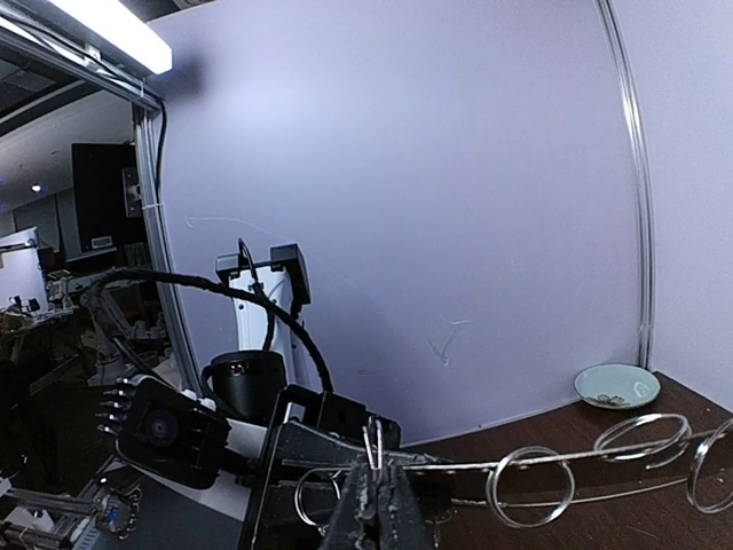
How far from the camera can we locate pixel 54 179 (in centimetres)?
369.8

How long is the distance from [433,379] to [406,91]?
561mm

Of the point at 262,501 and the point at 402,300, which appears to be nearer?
the point at 262,501

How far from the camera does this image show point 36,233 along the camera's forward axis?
3026 mm

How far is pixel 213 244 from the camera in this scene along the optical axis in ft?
2.215

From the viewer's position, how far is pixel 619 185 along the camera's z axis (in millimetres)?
728

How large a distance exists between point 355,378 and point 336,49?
0.628 meters

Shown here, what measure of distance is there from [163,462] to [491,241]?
0.693 m

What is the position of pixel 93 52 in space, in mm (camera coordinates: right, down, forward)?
(-386, -305, 383)

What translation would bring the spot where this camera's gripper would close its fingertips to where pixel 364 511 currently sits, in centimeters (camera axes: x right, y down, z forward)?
(-0.3, -0.5, -2.2)

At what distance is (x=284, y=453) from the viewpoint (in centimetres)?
15.4

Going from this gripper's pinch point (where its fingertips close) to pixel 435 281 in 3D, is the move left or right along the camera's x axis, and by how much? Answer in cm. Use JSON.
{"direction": "right", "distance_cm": 12.0}

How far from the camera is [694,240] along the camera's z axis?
23.45 inches

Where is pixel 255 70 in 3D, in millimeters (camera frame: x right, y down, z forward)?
(-211, -368, 626)

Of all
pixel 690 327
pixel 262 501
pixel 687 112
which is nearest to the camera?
pixel 262 501

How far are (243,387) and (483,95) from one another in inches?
26.41

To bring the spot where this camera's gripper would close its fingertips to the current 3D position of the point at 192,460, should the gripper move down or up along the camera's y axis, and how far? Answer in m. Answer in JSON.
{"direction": "down", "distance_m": 0.022}

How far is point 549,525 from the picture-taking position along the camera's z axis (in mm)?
424

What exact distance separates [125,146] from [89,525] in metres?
0.772

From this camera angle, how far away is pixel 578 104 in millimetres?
692

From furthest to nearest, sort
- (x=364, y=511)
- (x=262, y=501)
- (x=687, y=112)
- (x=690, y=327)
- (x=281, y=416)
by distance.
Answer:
(x=690, y=327)
(x=687, y=112)
(x=281, y=416)
(x=262, y=501)
(x=364, y=511)

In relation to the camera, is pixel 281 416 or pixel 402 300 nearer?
pixel 281 416

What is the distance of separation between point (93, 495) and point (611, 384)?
1130 millimetres

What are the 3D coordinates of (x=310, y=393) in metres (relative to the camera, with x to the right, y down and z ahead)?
(-0.032, 0.065, 0.198)

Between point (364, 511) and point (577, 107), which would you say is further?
point (577, 107)

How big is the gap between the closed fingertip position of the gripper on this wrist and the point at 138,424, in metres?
0.093

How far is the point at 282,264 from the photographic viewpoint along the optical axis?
0.400m
